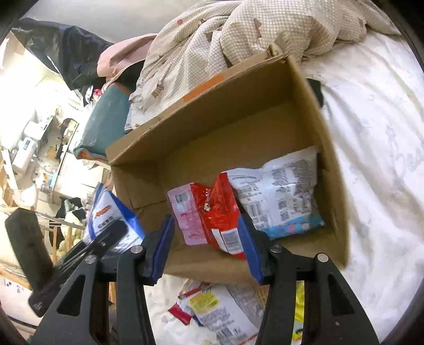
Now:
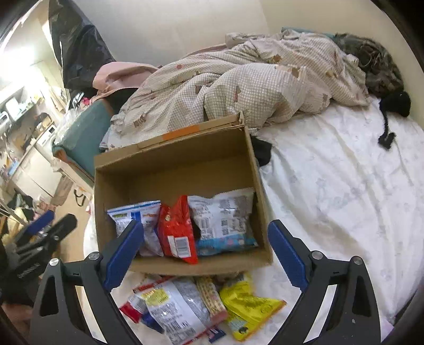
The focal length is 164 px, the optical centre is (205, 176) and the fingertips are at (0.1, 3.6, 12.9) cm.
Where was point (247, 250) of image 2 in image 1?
[312, 233]
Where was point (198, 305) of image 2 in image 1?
[252, 308]
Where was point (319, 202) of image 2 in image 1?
[394, 161]
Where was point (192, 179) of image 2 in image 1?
[231, 146]
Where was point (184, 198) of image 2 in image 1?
[224, 176]
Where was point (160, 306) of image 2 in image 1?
[209, 312]
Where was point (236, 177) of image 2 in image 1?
[289, 133]
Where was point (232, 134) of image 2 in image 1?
[271, 71]
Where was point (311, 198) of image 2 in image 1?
[384, 154]
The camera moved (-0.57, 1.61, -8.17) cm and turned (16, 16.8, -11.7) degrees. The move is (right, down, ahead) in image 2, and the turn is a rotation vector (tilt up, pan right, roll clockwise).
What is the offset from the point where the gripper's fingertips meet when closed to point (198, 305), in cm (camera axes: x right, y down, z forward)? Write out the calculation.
Match in image 1: (252, 308)
Lens distortion: too large to triangulate
Estimated depth ≈ 18.3 cm
Right of the camera ≈ -1.1 cm
Down from the camera ≈ 18.7 cm
Offset = (right, down, depth) - fingertips = (-1.1, 18.7, 18.3) - (0.1, 3.6, 12.9) = (-1.2, 15.1, 5.4) cm
If I closed now, would that point be between the fingertips? no
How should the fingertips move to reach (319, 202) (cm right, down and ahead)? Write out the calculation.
Match in image 1: (394, 161)
Lens distortion: large, but it has little effect on this depth
Without the rotation = (394, 161) rotated by (-16, -16.8, 11.7) degrees = (309, 233)
Disparity in y = 233 - 202 = 31 px
Pixels from centre = 233 - 176 = 57 px
Depth = (focal length × move down - pixels from centre × move ahead) / disparity = (164 × 1.61 - 57 × (-8.17)) / 31 = (264.04 - (-465.69)) / 31 = 729.73 / 31 = 23.5 cm
Right of the camera ≈ 20.2 cm
Down from the camera ≈ 4.6 cm
Offset = (right, down, depth) - fingertips = (20.2, 4.6, 23.5) - (0.1, 3.6, 12.9) = (20.1, 1.0, 10.6) cm
If I closed now, would that point be between the fingertips? no
